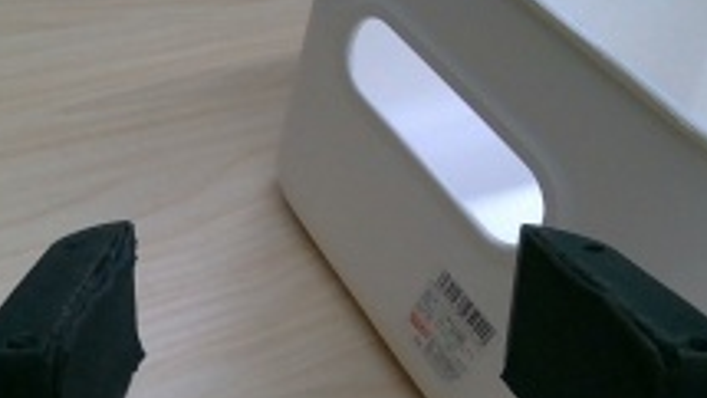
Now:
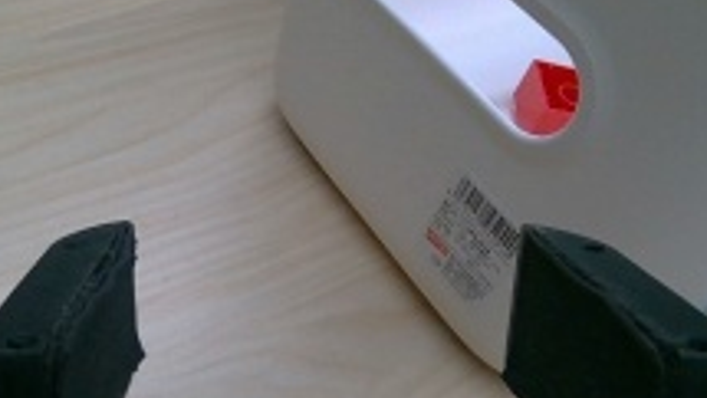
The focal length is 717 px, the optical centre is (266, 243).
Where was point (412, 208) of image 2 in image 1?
[398, 292]
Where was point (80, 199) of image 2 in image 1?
hidden
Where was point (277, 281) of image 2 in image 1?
[272, 351]
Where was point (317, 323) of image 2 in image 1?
[307, 393]
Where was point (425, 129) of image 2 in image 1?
[412, 225]
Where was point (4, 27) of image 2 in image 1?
[30, 99]
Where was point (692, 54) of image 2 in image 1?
[636, 191]
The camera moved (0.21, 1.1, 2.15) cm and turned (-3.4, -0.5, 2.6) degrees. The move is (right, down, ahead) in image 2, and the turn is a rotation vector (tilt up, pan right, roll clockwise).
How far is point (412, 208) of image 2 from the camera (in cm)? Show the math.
Same point in image 1: (398, 292)
Lens distortion: small
Corrected for the turn = (398, 292) rotated by (3.4, 0.5, -2.6) degrees = (405, 243)
Parallax in y = 243 − 208 = 35 px
Pixels from centre = 243 − 243 = 0 px
Depth = (focal length × move down − pixels from centre × move ahead) ÷ parallax = (717 × 1.1 − 0 × 2.15) ÷ 35 = (788.7 − 0) ÷ 35 = 788.7 ÷ 35 = 22.5 cm
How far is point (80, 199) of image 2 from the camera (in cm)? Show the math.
Same point in image 1: hidden, so can't triangulate
Estimated depth ≈ 24.9 cm
